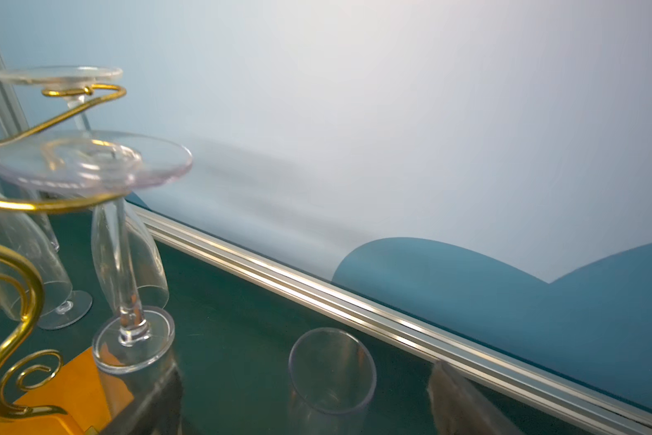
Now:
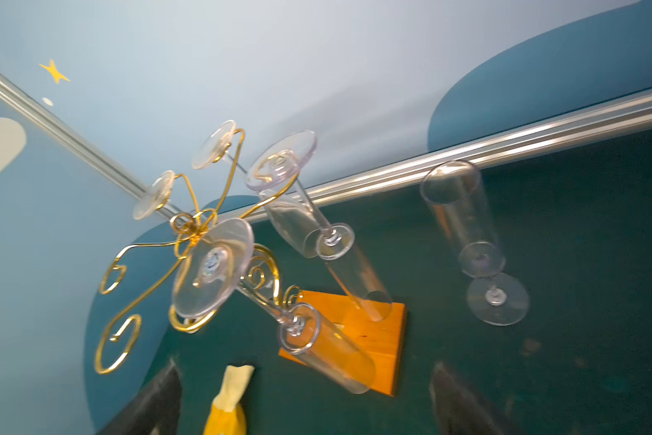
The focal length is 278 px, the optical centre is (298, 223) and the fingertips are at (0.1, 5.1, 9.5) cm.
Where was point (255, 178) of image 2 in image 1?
[38, 154]
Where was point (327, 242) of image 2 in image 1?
[123, 338]
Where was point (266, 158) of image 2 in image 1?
[89, 140]
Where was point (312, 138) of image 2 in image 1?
[184, 161]
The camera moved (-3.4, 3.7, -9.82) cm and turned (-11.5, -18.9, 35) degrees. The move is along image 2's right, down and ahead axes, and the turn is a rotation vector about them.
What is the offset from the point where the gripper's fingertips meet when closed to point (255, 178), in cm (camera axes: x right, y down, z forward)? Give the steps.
Same point in image 1: (38, 154)
Lens distortion: small
With the camera's turn undone = (38, 154) rotated by (11.5, 18.9, -35) degrees = (159, 226)
Parallax in x = 159 − 255 = -96 px
Pixels from centre = 159 − 298 = -139 px
Depth = (focal length × move right − pixels from centre × move ahead) ÷ parallax = (278 × (-3.4) − (-139) × (-9.82)) ÷ (-96) = (-945.2 − 1364.98) ÷ (-96) = -2310.18 ÷ (-96) = 24.1 cm
Right of the camera ≈ -3.7 cm
Down from the camera ≈ -3.6 cm
Offset = (right, down, depth) − fingertips = (-3.7, -3.6, 24.1) − (0.1, 5.1, 9.5) = (-3.8, -8.7, 14.6) cm
Is that point where the fingertips would close? no
